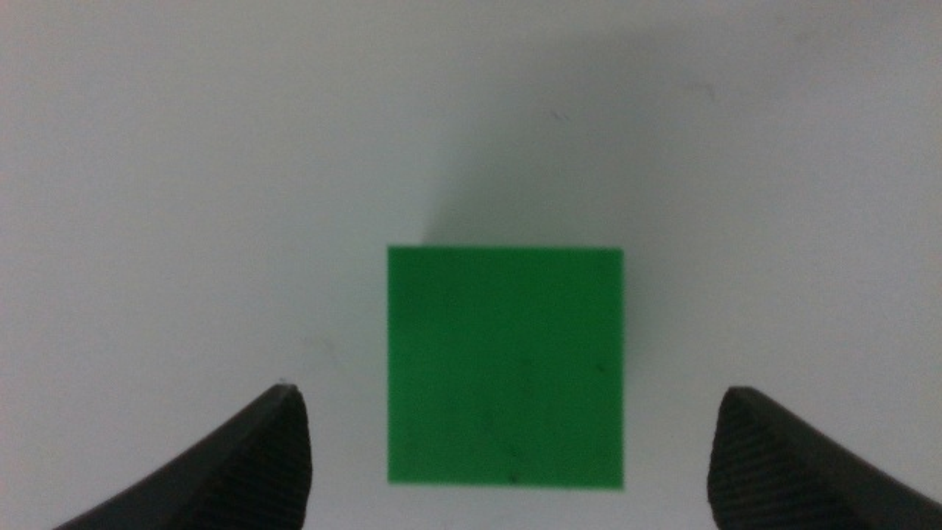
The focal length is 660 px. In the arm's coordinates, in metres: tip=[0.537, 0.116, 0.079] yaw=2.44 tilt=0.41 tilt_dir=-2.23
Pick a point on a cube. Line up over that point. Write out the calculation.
Cube: at (504, 365)
Spot straight below the gripper: (500, 433)
Gap right in the picture ≈ 0.001 m
Gap up in the picture ≈ 0.014 m
Picture right, in the arm's axes = (cos(yaw), sin(yaw)) = (cos(2.44), sin(2.44)) = (-0.764, 0.645)
Picture up, in the arm's axes = (-sin(yaw), cos(yaw)) = (-0.645, -0.764)
Move = gap right × picture right + gap up × picture up = 0.001 × (-0.764, 0.645) + 0.014 × (-0.645, -0.764) = (-0.010, -0.010) m
Target = tip + move = (0.537, 0.116) + (-0.010, -0.010) = (0.527, 0.106) m
Length of the move = √((-0.010)² + (-0.010)²) = 0.014 m
Lined up already (within 0.02 m)? 0.014 < 0.02, so yes
